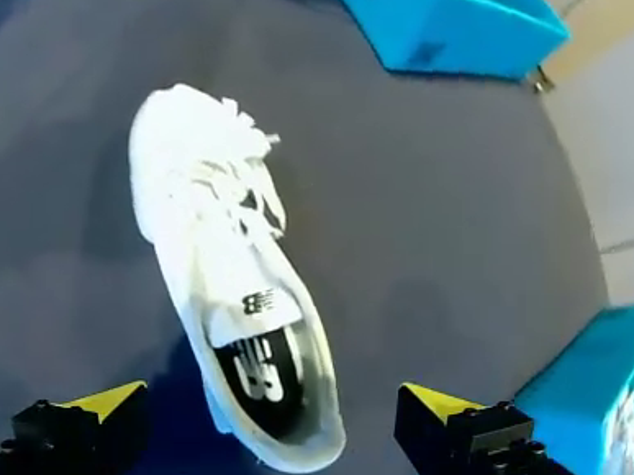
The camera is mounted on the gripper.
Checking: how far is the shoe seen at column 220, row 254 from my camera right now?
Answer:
Approximately 18.4 cm
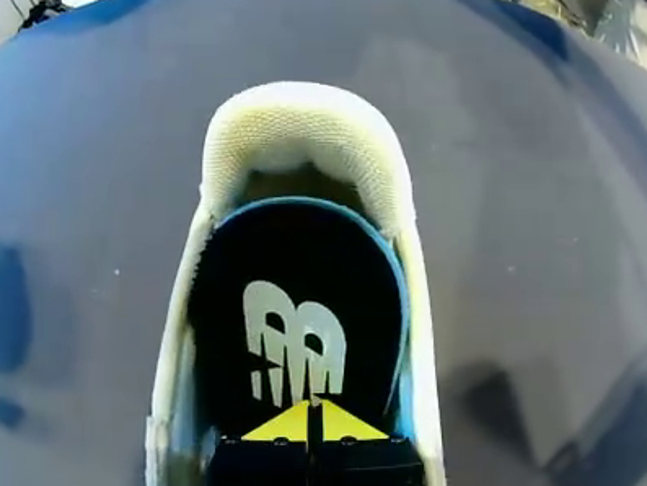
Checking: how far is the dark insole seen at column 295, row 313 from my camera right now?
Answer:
Approximately 8.9 cm
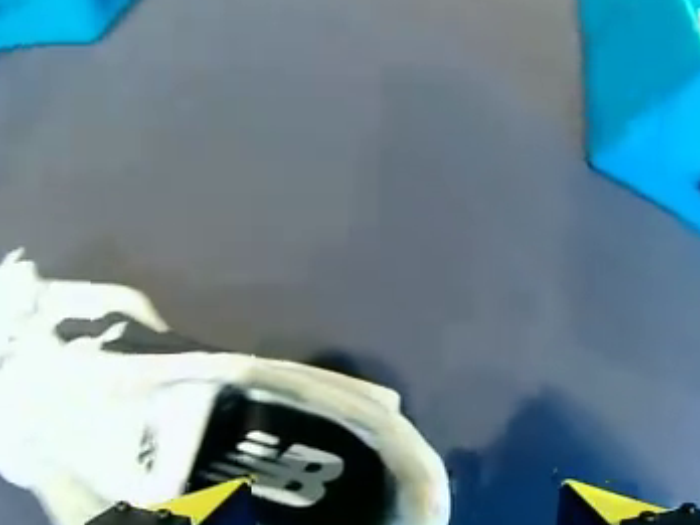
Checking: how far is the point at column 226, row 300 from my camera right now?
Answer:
Approximately 22.7 cm
